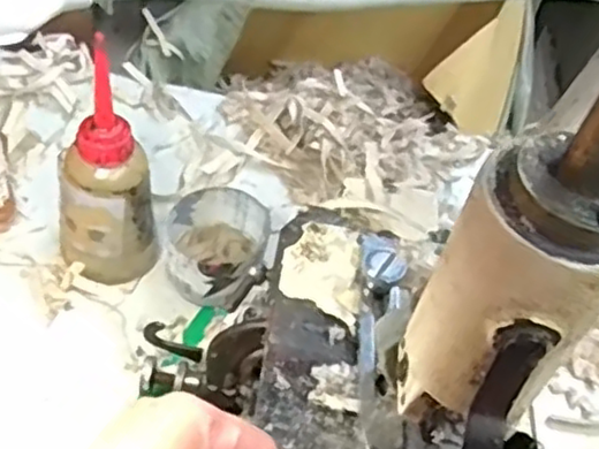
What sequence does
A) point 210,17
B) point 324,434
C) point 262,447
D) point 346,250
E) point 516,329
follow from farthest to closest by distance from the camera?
point 210,17 > point 346,250 > point 324,434 > point 262,447 > point 516,329

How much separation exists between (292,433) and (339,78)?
39.5cm

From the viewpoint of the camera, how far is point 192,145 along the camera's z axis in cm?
62.1

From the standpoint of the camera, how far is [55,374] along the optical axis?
48.7 centimetres

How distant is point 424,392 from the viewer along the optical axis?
273 mm

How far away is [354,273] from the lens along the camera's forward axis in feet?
1.298

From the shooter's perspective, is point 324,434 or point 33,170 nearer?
point 324,434

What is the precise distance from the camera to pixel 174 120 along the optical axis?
0.640 m

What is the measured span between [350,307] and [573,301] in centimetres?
17.6

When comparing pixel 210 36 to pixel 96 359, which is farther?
pixel 210 36

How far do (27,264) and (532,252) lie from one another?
0.406m

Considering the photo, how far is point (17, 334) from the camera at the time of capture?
0.500 meters

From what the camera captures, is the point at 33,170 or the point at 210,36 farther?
the point at 210,36

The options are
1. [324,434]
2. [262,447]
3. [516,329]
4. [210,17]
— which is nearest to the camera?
[516,329]

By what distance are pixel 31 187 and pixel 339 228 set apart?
0.274m

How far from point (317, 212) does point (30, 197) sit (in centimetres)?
25.6

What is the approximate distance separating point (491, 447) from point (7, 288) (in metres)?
0.375

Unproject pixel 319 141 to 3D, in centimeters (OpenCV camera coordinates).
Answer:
(1.6, -6.5, 60.8)

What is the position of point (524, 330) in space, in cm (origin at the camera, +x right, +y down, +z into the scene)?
(6.3, 3.0, 22.0)

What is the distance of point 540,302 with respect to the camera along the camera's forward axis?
0.216 m

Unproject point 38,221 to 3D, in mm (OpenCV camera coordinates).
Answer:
(-190, -2, 556)

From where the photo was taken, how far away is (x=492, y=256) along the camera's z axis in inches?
8.61

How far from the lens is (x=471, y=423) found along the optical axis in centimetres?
24.7
